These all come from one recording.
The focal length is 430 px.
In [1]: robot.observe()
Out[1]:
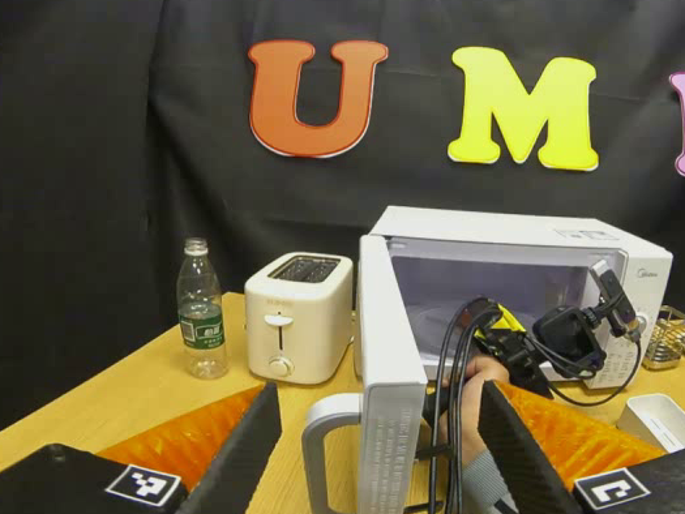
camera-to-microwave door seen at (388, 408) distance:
18 cm.
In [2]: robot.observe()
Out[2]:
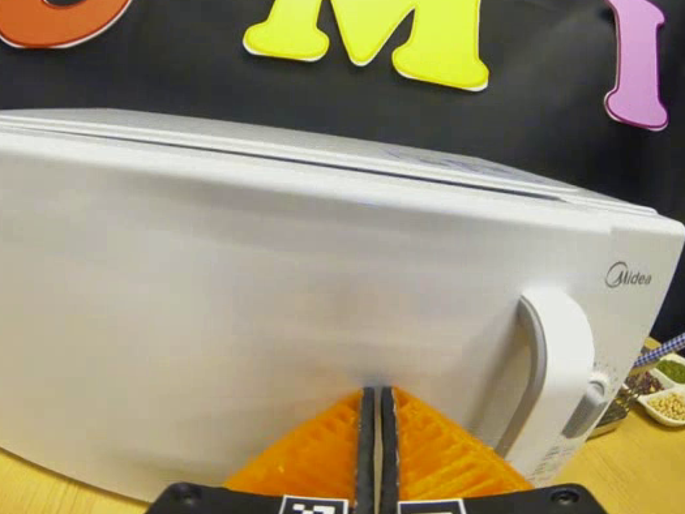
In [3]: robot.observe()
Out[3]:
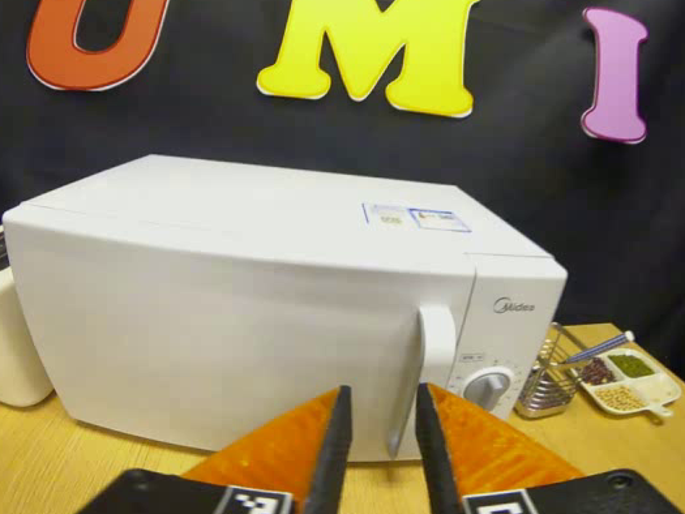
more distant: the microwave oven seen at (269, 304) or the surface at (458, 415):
The microwave oven seen at (269, 304).
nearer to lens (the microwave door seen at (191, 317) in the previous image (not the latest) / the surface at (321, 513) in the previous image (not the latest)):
The surface at (321, 513) in the previous image (not the latest).
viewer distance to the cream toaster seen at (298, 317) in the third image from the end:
50 cm.
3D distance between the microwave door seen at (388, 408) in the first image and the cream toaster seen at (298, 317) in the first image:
33 cm.
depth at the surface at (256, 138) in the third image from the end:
83 cm.
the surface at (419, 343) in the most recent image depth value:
26 cm.
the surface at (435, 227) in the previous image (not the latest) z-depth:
12 cm.
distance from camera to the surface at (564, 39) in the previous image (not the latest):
48 cm.
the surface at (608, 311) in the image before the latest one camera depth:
14 cm.
